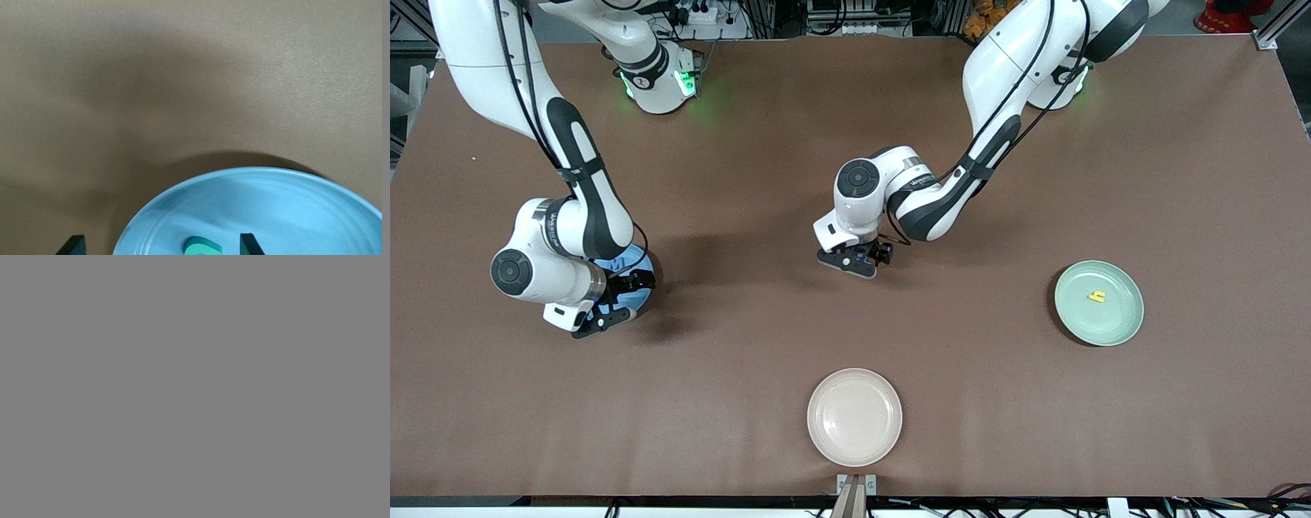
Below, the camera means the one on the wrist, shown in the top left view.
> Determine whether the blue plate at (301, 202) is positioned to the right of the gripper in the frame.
Yes.
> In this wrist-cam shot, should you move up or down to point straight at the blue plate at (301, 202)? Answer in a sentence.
As shown by the wrist cam, the gripper reaches the blue plate at (301, 202) in aim by moving up.
